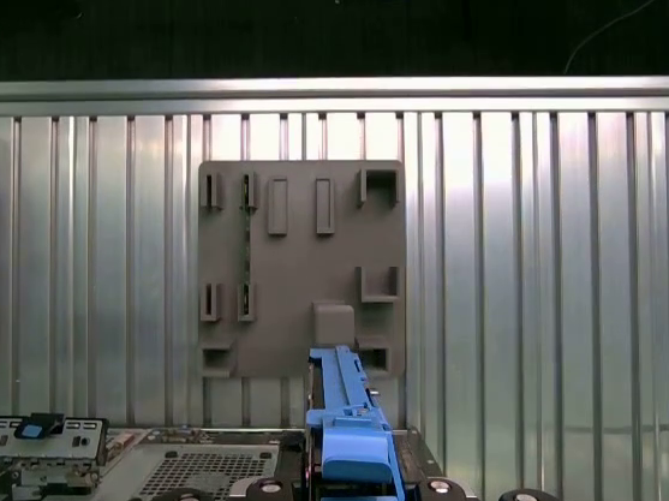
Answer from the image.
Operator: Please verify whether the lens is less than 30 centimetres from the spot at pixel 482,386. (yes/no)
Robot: No.
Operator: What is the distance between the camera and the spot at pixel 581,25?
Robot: I'd say 134.6 centimetres.
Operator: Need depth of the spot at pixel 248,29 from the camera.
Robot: It's about 130.7 centimetres away.
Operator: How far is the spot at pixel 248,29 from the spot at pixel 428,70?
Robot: Somewhere around 51.2 centimetres.
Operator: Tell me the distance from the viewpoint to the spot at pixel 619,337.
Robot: Its depth is about 49.5 centimetres.
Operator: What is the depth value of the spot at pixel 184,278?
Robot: About 47.9 centimetres.
